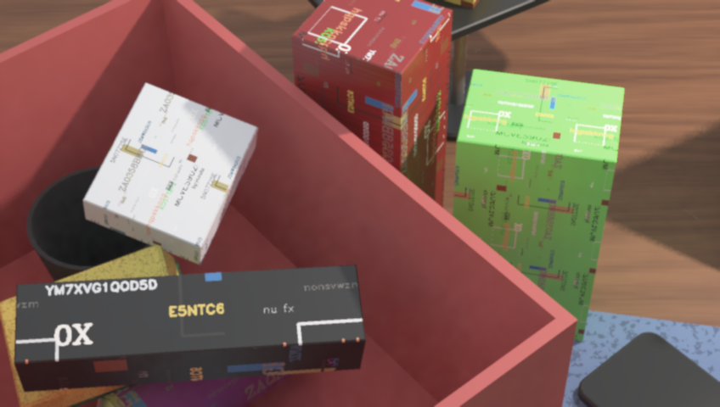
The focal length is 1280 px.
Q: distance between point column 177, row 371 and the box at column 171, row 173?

12.1 cm

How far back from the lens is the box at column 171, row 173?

75.6 cm

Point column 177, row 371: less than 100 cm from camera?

yes

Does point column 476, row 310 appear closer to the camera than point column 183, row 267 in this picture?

yes

